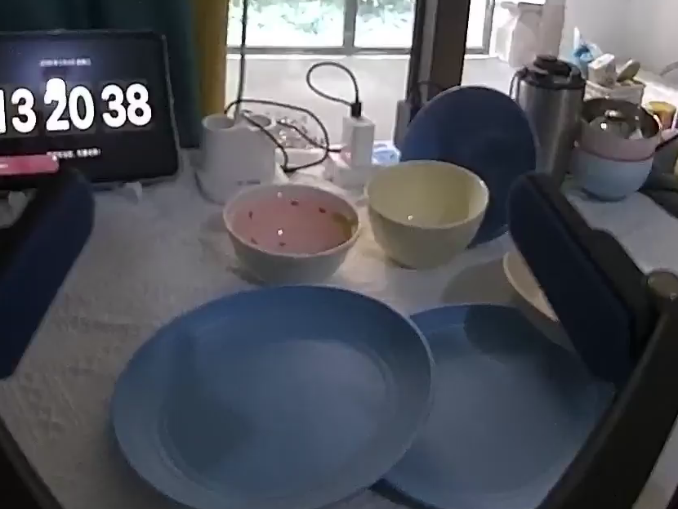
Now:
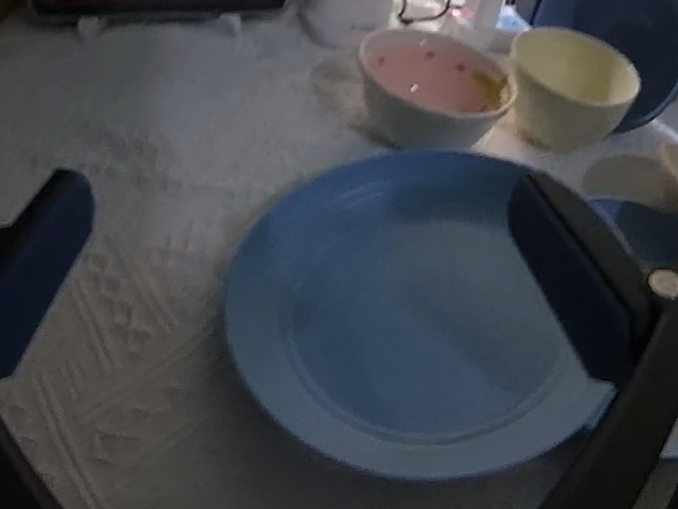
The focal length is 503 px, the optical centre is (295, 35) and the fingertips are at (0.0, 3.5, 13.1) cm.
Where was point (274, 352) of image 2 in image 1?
[148, 437]
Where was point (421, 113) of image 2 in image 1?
[274, 257]
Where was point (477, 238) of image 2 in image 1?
[321, 351]
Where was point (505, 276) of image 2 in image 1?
[349, 373]
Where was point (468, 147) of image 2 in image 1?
[323, 279]
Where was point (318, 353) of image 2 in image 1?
[184, 439]
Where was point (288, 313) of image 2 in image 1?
[162, 411]
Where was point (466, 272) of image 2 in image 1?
[311, 377]
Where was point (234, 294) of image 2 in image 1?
[119, 398]
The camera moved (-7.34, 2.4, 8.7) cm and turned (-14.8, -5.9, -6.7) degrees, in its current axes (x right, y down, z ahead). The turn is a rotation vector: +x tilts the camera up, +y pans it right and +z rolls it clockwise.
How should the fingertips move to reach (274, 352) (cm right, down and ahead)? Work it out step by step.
Match in image 1: (148, 437)
Lens distortion: too large to triangulate
Depth by eye ≈ 18.3 cm
Right of the camera ≈ -0.9 cm
Down from the camera ≈ 13.5 cm
From the fingertips = (right, down, depth) - fingertips = (-0.9, 13.5, 18.3) - (0.0, 3.5, 13.1) = (-0.9, 10.0, 5.2) cm
Between the fingers? no
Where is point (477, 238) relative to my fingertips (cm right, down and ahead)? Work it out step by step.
Match in image 1: (321, 351)
Lens distortion: too large to triangulate
Depth by eye ≈ 25.3 cm
Right of the camera ≈ 10.3 cm
Down from the camera ≈ 11.5 cm
From the fingertips = (right, down, depth) - fingertips = (10.3, 11.5, 25.3) - (0.0, 3.5, 13.1) = (10.3, 8.0, 12.2) cm
Between the fingers? no
